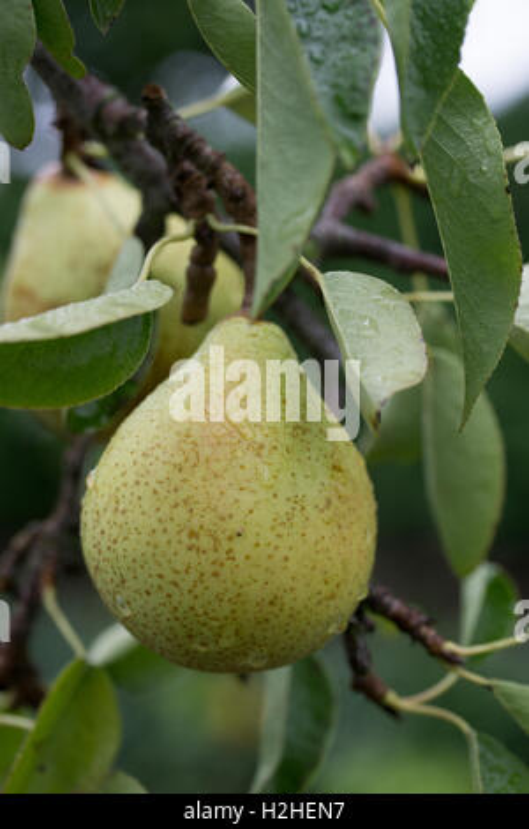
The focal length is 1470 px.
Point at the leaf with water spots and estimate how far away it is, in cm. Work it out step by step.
Location: (475, 228)
Edge pixels: (461, 73), (468, 415)
Apparent span = √((468 - 461)² + (415 - 73)²) = 342 px
Actual span ≈ 8.2 cm
Distance = focal length × actual span / apparent span = 1470 × 8.2 / 342 = 35.2 cm
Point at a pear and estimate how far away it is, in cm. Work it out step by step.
Location: (230, 517)
Edge pixels: (223, 323), (237, 669)
Apparent span = √((237 - 223)² + (669 - 323)²) = 346 px
Actual span ≈ 8.6 cm
Distance = focal length × actual span / apparent span = 1470 × 8.6 / 346 = 36.5 cm
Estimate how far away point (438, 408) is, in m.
0.529
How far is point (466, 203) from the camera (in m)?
0.353
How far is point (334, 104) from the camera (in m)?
0.302
